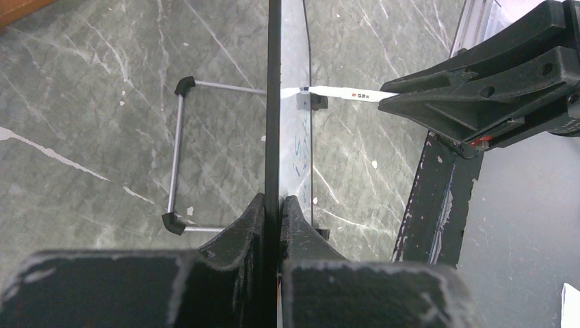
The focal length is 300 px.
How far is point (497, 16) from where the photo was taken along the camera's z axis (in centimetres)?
60.1

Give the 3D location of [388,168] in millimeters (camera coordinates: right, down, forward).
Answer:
(137, 4, 408)

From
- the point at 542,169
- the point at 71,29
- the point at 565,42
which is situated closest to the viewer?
the point at 565,42

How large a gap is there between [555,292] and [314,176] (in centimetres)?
52.8

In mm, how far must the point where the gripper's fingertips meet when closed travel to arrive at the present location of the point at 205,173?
171

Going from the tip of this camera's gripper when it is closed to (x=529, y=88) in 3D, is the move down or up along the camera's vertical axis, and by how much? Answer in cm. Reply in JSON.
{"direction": "up", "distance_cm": 6.5}

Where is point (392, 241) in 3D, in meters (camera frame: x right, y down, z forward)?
(0.138, 0.101, 0.391)

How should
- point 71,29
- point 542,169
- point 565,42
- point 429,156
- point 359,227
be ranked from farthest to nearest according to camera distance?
point 542,169
point 429,156
point 359,227
point 71,29
point 565,42

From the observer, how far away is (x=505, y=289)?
470mm

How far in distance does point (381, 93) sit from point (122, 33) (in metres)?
0.26

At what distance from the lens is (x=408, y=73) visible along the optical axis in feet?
1.51

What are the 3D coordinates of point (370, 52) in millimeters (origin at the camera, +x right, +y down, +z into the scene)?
(119, -166, 431)

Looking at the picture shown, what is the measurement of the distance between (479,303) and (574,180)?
42.3cm

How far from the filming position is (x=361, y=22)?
0.43m

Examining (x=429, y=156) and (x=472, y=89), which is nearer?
(x=472, y=89)

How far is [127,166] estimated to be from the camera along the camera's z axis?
271 mm

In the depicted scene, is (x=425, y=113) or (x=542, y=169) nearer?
(x=425, y=113)

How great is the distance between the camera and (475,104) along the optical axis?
0.23 metres

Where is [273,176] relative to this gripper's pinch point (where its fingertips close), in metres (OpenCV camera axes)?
(0.000, -0.013, -0.030)

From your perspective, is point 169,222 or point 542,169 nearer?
point 169,222

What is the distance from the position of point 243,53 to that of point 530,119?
27.9cm

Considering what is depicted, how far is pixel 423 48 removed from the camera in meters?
0.49

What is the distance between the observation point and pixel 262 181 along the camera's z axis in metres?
0.33

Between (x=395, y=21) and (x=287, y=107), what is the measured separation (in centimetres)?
42.0

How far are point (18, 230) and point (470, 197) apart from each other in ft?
1.82

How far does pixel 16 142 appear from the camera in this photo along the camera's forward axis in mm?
239

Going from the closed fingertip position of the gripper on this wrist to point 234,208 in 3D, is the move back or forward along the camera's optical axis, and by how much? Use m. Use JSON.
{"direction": "forward", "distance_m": 0.159}
